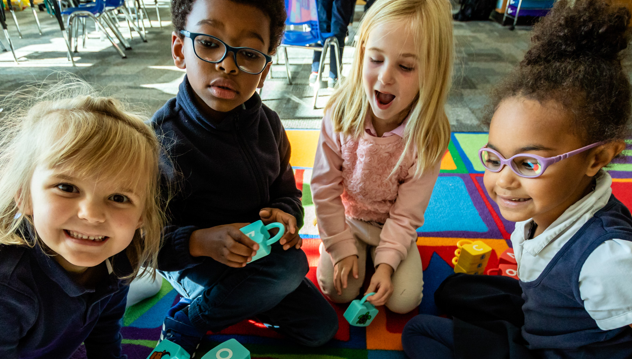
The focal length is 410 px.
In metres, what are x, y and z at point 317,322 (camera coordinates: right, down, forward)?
(0.00, 0.35, 0.99)

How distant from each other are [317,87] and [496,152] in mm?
1723

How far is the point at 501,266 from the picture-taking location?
1.21 meters

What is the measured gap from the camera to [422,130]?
1.04m

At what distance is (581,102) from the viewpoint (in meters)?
0.68

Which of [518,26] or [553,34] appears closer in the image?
[553,34]

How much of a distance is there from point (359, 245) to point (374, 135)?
342 millimetres

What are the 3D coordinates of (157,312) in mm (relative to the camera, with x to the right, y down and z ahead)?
(-428, 359, 1081)

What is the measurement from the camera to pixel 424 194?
111cm

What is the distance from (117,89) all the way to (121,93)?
9 cm

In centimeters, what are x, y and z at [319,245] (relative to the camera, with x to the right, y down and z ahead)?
(1, 22, 135)

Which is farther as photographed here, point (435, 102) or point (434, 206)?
point (434, 206)

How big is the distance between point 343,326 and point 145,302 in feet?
1.81

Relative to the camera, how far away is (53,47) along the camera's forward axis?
3.56m

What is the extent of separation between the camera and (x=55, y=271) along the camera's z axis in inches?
24.5

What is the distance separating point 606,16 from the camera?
67cm

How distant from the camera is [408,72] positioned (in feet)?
3.29

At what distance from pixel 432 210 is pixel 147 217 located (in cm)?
109

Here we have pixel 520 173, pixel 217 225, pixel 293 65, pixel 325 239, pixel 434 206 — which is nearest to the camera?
pixel 520 173

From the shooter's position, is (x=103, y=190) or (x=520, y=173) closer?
(x=103, y=190)

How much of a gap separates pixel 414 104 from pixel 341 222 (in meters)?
0.37

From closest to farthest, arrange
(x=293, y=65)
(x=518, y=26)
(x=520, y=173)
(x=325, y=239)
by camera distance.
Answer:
(x=520, y=173)
(x=325, y=239)
(x=293, y=65)
(x=518, y=26)

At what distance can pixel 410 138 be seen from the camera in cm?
105
